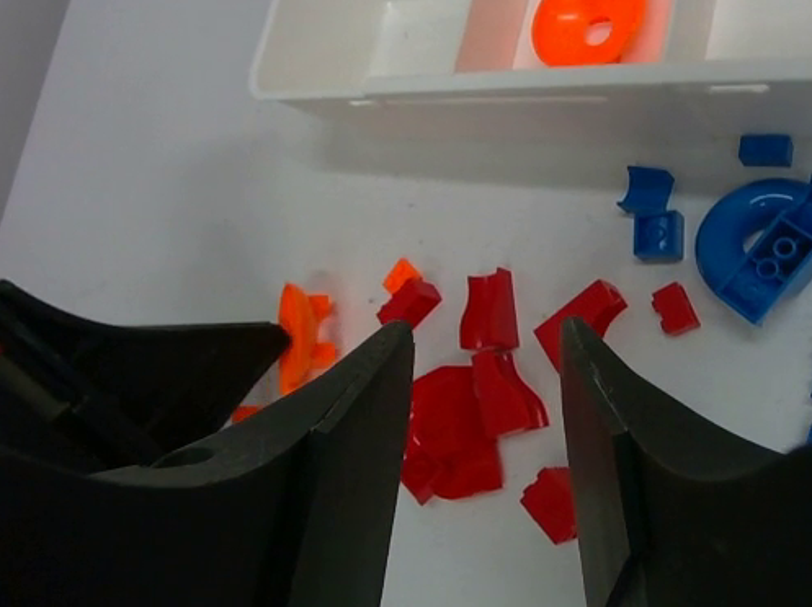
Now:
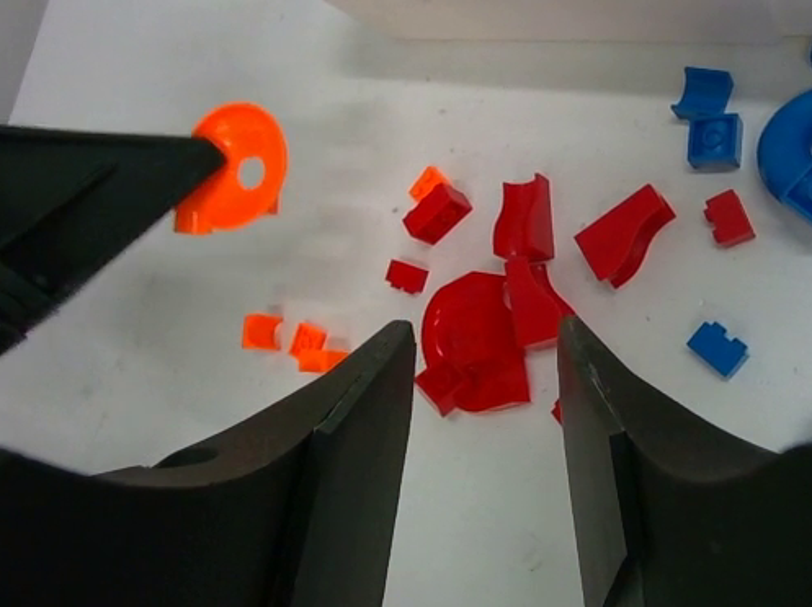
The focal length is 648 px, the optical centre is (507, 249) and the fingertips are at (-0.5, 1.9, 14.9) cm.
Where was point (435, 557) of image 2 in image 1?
out of view
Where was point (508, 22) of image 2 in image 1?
[466, 125]
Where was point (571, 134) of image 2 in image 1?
[528, 228]
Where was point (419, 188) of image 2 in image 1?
[391, 280]
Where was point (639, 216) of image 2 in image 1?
[593, 308]
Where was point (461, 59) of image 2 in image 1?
[426, 155]
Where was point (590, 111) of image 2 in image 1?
[544, 206]
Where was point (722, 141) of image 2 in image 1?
[665, 236]
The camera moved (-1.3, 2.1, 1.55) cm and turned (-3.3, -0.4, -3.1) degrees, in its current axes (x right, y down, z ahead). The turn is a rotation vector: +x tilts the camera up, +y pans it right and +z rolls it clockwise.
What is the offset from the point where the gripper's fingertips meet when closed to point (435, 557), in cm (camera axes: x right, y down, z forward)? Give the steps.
In image 1: out of view, so can't triangulate
Depth ≈ 23.8 cm
Right of the camera = (x - centre x) × depth / focal length = (435 - 507) × 23.8 / 648 = -2.6 cm
Down from the camera = (y - centre y) × depth / focal length = (557 - 249) × 23.8 / 648 = 11.3 cm
Offset = (right, down, depth) - fingertips = (-2.6, 11.3, 23.8) - (-0.5, 1.9, 14.9) = (-2.1, 9.4, 8.9) cm
Would closing now pinch that exact spot? no
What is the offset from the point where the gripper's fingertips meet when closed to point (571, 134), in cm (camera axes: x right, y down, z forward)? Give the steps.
In image 1: (528, 228)
Lens distortion: small
Corrected for the turn = (528, 228) rotated by (3.3, 0.4, 3.1) degrees = (535, 192)
Shift in y = 192 - 134 = 58 px
Pixels from centre = 192 - 249 = -57 px
Depth = (focal length × move down - pixels from centre × move ahead) / shift = (648 × 2.1 - (-57) × 1.55) / 58 = (1360.8 - (-88.35)) / 58 = 1449.15 / 58 = 25.0 cm
Right of the camera = (x - centre x) × depth / focal length = (571 - 507) × 25.0 / 648 = 2.5 cm
Down from the camera = (y - centre y) × depth / focal length = (134 - 249) × 25.0 / 648 = -4.4 cm
Offset = (right, down, depth) - fingertips = (2.5, -4.4, 25.0) - (-0.5, 1.9, 14.9) = (3.0, -6.3, 10.1) cm
Would closing now pinch that exact spot? no
